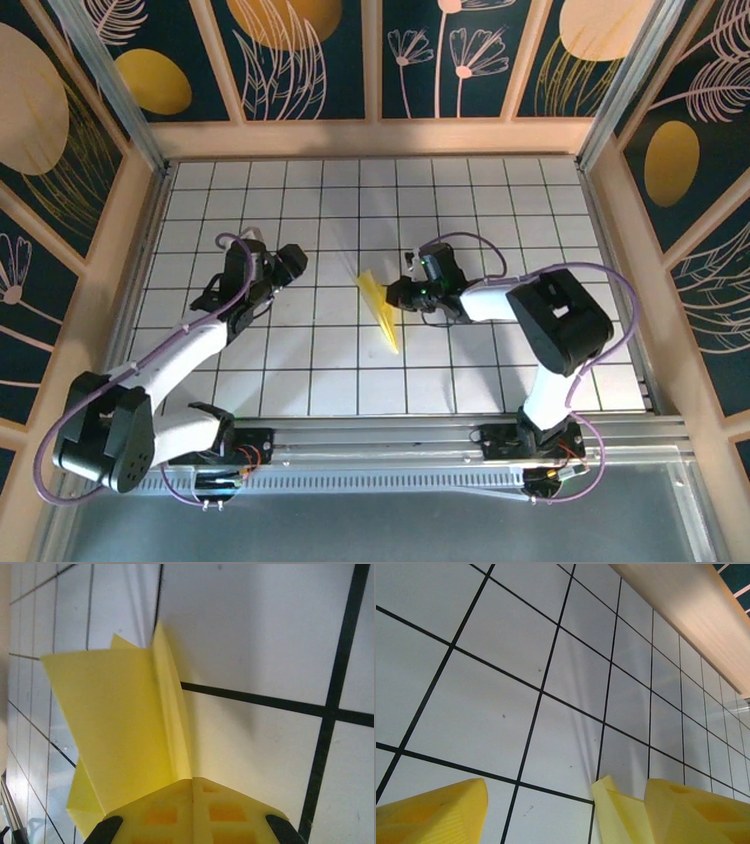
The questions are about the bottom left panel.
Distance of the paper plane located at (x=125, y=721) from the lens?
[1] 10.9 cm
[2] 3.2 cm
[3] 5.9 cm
1
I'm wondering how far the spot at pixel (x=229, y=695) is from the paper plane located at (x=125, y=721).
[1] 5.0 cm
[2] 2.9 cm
1
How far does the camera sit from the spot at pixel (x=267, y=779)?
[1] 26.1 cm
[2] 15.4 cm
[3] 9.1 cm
3
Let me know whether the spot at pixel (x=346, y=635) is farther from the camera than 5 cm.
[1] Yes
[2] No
1
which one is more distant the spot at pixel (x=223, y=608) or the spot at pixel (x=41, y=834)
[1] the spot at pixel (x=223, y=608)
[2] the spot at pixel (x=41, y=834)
2
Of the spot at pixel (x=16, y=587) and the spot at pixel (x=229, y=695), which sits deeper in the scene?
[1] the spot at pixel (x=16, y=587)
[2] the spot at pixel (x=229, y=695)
1
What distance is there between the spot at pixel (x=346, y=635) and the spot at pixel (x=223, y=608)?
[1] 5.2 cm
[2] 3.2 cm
1
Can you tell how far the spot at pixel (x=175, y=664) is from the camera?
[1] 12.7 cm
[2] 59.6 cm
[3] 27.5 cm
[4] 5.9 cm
1
